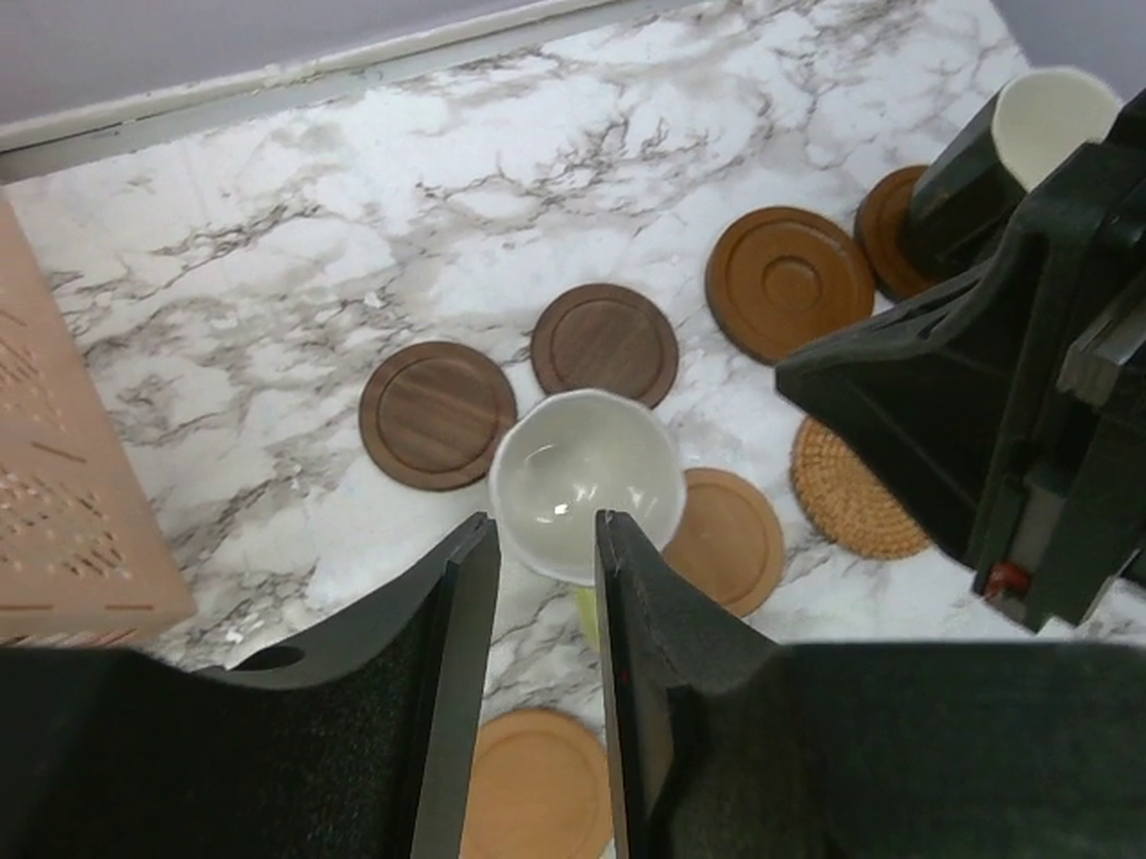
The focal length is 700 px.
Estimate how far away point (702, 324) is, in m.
0.443
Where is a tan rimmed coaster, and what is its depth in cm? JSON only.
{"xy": [846, 501], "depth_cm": 42.0}
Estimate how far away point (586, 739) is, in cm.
37.7
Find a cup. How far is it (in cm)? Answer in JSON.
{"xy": [1057, 108], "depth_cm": 37.5}
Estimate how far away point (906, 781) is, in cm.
3.0
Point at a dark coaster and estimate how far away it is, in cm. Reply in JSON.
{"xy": [439, 407], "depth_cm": 40.7}
